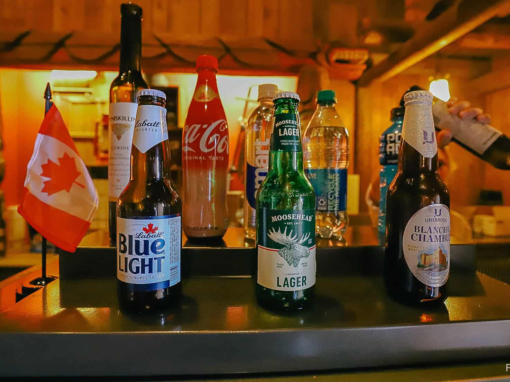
For the spot at pixel 389,163 and the green glass bottle seen at 286,217, which is farther from the camera?
[A] the spot at pixel 389,163
[B] the green glass bottle seen at 286,217
=> A
Kindly provide the distance between the dark wine bottle seen at 123,109 and the green glass bottle seen at 286,217.
[A] 1119 mm
[B] 541 mm
[C] 262 mm
=> C
Need to know the nearer one: the dark wine bottle seen at 123,109 or the labatt blue light beer bottle seen at 149,216.
[A] the labatt blue light beer bottle
[B] the dark wine bottle
=> A
Looking at this photo, is the coca-cola plastic bottle seen at 205,158 farther from the camera than the spot at pixel 396,252?
[A] Yes
[B] No
=> A
Which has more distance from the camera: the spot at pixel 359,274 or the spot at pixel 285,205?
[A] the spot at pixel 359,274
[B] the spot at pixel 285,205
=> A
Is the black flag stand more distant from the camera than 230 mm?
[A] Yes
[B] No
=> A
distance the spot at pixel 359,274 and the labatt blue light beer bottle seen at 149,216
[A] 283 mm
[B] 955 mm
[C] 425 mm
[D] 637 mm
=> A
